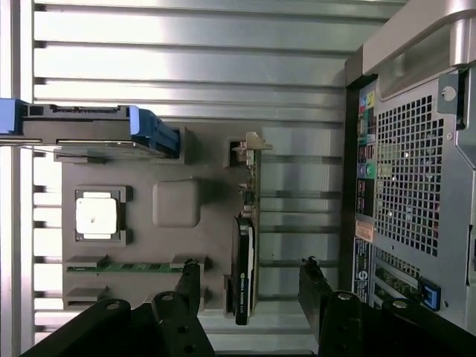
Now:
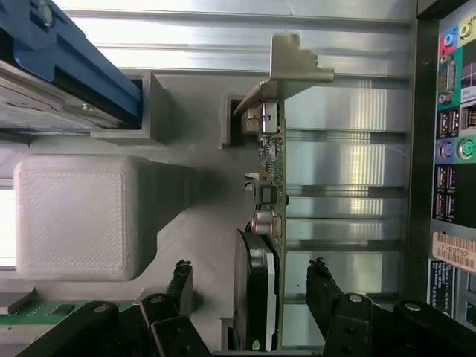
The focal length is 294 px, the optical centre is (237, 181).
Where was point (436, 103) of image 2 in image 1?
[358, 140]
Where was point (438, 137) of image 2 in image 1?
[358, 162]
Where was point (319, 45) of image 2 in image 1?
[287, 101]
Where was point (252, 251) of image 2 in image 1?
[241, 226]
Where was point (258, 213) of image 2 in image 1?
[244, 206]
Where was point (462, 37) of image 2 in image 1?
[367, 104]
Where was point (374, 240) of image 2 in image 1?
[321, 226]
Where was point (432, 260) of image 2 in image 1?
[356, 238]
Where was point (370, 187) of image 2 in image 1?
[319, 191]
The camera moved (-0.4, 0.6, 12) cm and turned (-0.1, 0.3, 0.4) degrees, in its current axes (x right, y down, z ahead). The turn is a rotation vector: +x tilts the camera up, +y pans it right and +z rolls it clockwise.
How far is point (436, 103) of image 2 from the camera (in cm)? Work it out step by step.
In image 1: (358, 140)
Lens distortion: small
With the camera's turn undone = (358, 140) rotated by (0.1, -0.3, -0.4) degrees = (356, 139)
Parallax in x = 356 - 436 = -80 px
Pixels from centre = 356 - 237 = 119 px
Depth = (focal length · move right - pixels from centre · move ahead) / parallax = (294 · (-0.4) - 119 · 12) / (-80) = (-117.6 - 1428) / (-80) = -1545.6 / (-80) = 19.3 cm
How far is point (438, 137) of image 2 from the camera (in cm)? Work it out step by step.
In image 1: (358, 162)
Lens distortion: small
With the camera's turn undone = (358, 162) rotated by (0.1, -0.3, -0.4) degrees = (356, 161)
Parallax in x = 356 - 438 = -82 px
Pixels from centre = 356 - 237 = 119 px
Depth = (focal length · move right - pixels from centre · move ahead) / parallax = (294 · (-0.4) - 119 · 12) / (-82) = (-117.6 - 1428) / (-82) = -1545.6 / (-82) = 18.8 cm
